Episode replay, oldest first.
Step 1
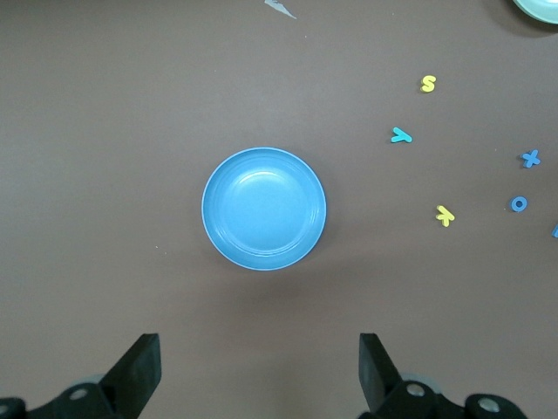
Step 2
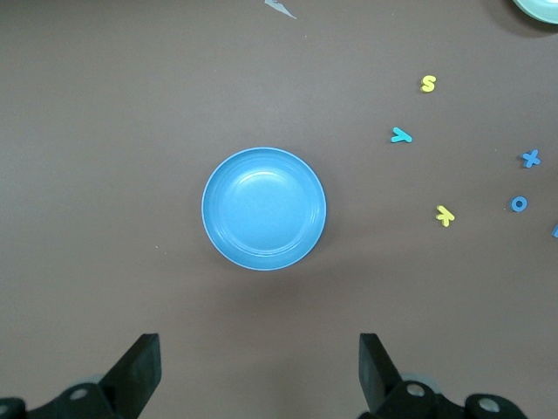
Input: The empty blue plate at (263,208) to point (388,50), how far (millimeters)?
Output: 315 mm
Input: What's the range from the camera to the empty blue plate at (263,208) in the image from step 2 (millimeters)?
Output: 552 mm
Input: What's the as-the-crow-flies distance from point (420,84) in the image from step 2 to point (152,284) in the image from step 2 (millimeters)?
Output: 551 mm
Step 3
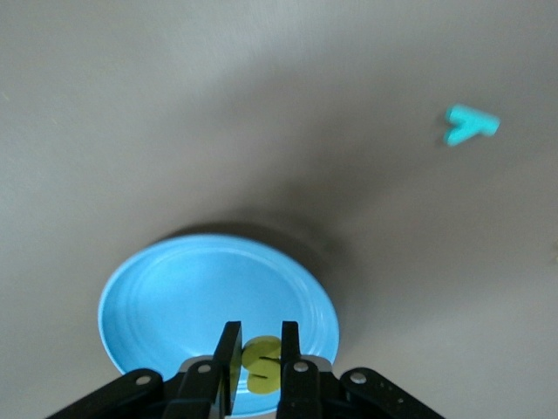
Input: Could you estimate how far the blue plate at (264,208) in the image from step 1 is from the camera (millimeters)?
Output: 552 mm
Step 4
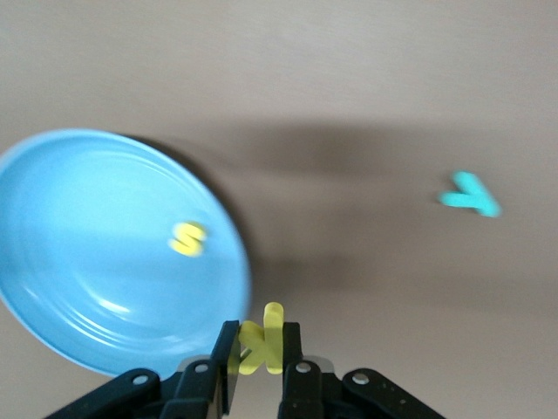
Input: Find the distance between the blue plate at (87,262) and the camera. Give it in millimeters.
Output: 259 mm
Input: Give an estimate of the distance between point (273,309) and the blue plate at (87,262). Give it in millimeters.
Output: 179 mm
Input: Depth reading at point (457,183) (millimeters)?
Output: 216 mm
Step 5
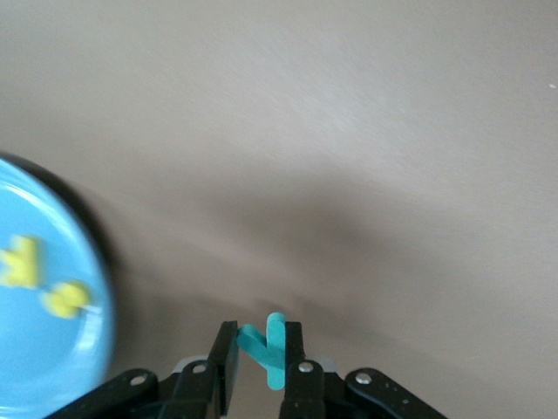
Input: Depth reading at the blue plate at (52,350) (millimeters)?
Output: 224 mm
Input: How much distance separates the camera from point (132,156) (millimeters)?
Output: 206 mm
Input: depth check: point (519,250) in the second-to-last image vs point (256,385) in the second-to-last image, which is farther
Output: Point (256,385) in the second-to-last image
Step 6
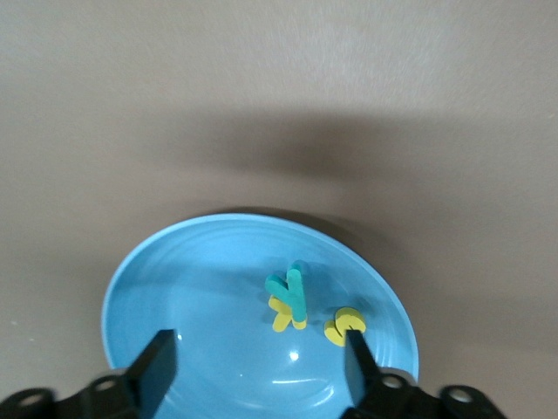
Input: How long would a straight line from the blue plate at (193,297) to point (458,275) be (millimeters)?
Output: 163 mm
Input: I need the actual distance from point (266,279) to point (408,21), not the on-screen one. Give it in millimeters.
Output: 151 mm
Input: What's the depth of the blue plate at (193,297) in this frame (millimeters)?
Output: 217 mm
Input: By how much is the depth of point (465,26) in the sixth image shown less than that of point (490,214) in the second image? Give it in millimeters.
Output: 402 mm
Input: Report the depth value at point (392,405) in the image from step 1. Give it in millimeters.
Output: 98 mm
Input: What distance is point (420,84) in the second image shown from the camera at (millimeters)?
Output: 530 mm
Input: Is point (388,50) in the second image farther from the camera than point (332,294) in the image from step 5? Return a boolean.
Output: True
